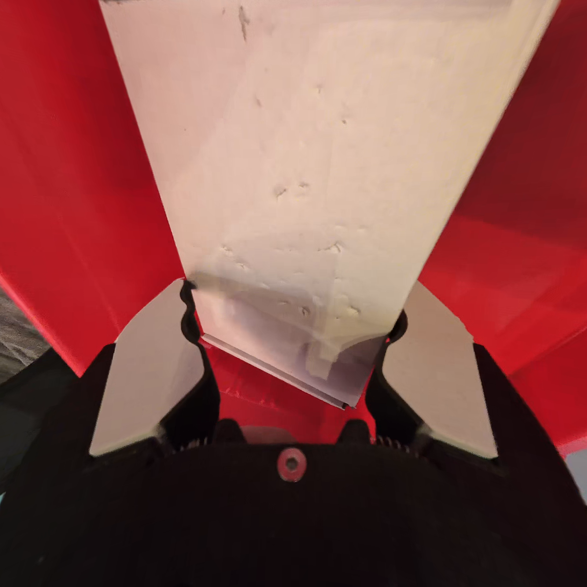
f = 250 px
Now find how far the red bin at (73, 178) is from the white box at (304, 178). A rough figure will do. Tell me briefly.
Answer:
Roughly 10cm.
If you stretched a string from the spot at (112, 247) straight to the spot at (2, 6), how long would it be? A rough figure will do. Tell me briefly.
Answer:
About 8cm apart.
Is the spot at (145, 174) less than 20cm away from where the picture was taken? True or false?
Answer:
true
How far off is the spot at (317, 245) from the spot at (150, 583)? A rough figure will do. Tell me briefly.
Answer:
~8cm
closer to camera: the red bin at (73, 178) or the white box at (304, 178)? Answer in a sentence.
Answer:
The white box is nearer the lens.
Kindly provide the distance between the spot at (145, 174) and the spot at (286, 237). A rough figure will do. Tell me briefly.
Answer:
Around 9cm.
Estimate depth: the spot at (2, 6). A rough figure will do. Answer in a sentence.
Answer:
The camera is 7cm from the spot at (2, 6).
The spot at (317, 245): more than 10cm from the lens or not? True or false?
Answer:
false
